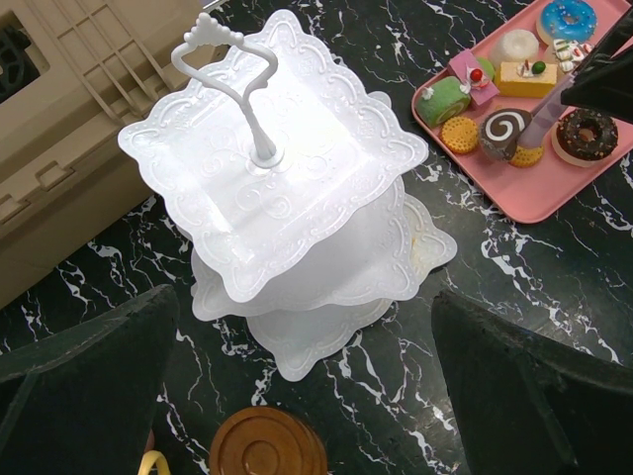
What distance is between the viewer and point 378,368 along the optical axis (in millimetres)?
483

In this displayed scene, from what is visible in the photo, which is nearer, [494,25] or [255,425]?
[255,425]

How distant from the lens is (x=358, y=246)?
1.222 ft

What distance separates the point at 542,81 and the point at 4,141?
558 mm

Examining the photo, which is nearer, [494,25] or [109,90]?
[109,90]

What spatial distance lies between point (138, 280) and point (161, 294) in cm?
43.4

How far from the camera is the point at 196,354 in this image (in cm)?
50.3

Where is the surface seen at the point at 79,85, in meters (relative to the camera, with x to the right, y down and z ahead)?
(-0.196, -0.126, 0.349)

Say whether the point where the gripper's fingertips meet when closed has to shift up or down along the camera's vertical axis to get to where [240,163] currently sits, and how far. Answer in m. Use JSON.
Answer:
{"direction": "up", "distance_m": 0.066}

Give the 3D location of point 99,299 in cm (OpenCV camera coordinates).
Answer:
(-27.3, 7.8, 52.9)

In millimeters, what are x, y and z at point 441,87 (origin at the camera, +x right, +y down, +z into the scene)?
(146, -175, 502)

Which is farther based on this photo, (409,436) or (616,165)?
(616,165)

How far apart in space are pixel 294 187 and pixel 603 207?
1.388 feet

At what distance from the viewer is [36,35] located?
0.362 metres

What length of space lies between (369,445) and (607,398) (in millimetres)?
452

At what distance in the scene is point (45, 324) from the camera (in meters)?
0.528

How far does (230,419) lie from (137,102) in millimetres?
327

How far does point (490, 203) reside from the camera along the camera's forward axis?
0.515 meters

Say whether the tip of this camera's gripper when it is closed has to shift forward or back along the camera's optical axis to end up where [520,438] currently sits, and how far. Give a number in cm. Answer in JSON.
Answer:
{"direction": "back", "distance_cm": 6.2}

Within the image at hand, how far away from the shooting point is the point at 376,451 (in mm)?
463

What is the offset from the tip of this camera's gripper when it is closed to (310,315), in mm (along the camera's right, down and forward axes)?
(-3, 71, 346)

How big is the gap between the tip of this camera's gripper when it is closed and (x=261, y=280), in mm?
97

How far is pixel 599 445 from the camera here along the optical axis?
64mm

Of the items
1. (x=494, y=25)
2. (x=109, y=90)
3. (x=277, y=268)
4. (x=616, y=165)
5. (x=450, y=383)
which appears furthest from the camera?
(x=494, y=25)

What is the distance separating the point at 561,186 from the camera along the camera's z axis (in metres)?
0.508

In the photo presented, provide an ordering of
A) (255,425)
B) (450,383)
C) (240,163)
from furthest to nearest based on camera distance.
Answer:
(255,425)
(240,163)
(450,383)

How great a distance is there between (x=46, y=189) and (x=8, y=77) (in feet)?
0.317
